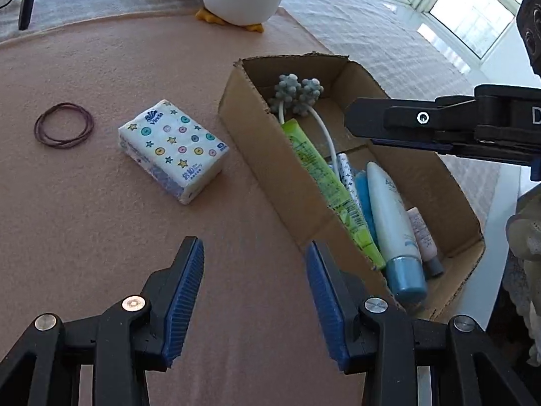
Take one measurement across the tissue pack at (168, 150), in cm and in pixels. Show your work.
Physical span ≈ 5.6 cm
Edge pixels: (147, 173), (196, 121)
Apparent span = sqrt((196 - 147)^2 + (173 - 121)^2) = 71 px
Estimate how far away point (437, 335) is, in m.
0.06
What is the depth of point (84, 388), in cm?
12.7
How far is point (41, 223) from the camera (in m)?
0.18
